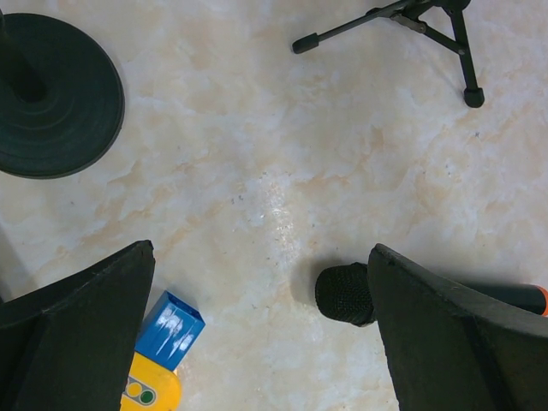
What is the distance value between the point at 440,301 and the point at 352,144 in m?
0.253

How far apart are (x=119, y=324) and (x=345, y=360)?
25.8 cm

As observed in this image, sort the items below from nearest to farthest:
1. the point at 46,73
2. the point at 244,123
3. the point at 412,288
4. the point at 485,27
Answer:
the point at 412,288 < the point at 46,73 < the point at 244,123 < the point at 485,27

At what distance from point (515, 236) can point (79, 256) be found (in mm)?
412

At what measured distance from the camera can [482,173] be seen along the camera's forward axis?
380mm

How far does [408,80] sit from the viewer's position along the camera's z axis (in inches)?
13.85

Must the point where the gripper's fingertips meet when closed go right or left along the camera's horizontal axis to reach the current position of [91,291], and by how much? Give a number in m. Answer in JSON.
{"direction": "left", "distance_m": 0.041}

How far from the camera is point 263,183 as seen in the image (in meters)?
0.302

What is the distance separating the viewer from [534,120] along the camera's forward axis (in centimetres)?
40.6

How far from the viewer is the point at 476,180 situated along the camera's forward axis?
1.239 feet

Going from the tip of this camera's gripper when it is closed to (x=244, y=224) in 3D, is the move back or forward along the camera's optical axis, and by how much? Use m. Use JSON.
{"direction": "forward", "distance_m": 0.147}

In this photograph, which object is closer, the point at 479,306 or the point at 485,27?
the point at 479,306

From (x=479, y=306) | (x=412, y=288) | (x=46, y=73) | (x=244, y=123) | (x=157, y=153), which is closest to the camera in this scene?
(x=479, y=306)

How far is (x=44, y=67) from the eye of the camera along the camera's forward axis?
0.234 metres

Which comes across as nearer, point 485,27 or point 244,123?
point 244,123

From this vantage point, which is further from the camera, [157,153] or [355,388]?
[355,388]

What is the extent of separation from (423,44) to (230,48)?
0.191 meters

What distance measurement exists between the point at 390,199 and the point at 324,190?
0.068 meters

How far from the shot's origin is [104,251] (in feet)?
0.855

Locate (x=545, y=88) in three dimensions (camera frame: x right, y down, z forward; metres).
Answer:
(0.294, -0.127, 0.412)

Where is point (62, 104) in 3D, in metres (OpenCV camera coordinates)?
(-0.139, -0.066, 0.236)

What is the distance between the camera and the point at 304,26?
31.7cm

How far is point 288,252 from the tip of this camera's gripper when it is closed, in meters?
0.161

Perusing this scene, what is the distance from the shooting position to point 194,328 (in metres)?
0.250

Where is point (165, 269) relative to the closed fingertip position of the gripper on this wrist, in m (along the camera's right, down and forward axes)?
(-0.075, 0.029, 0.126)

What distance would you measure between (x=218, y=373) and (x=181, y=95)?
0.218m

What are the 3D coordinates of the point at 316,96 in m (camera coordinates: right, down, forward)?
(0.036, -0.094, 0.319)
